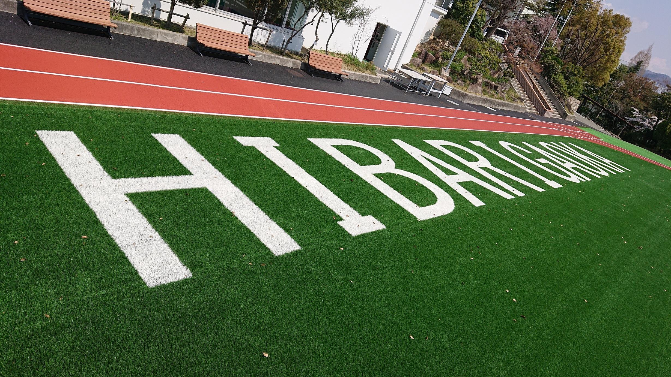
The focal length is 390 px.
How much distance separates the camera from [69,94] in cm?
760

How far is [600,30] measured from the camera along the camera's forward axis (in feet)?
144

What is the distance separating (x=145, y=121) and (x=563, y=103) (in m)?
42.8

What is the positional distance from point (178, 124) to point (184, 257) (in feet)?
13.5

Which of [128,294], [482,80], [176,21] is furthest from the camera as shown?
[482,80]

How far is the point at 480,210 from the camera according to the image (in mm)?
8750

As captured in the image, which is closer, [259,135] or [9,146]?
[9,146]

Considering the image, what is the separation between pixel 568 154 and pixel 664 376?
52.6ft

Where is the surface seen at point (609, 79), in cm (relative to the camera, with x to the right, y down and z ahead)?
(3267, -1300, 4634)

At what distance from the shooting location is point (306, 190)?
7.01m

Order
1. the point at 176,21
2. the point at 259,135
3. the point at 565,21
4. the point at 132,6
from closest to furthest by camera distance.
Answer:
the point at 259,135, the point at 132,6, the point at 176,21, the point at 565,21

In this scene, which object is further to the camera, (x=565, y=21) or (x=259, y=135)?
(x=565, y=21)

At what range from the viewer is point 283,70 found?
15.5 metres

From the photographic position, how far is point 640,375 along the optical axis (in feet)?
18.0

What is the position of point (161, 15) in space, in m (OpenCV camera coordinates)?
(-6.74, -6.74, 15.10)

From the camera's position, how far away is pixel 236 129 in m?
8.51

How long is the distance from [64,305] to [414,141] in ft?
33.8

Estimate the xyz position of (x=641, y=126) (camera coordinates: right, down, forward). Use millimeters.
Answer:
(34036, -6862, 43281)

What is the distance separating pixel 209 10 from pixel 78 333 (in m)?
15.7

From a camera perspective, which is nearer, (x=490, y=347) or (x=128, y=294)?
(x=128, y=294)

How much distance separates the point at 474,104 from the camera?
85.3ft

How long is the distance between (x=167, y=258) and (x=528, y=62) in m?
44.7

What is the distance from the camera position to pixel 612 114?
44.1 metres
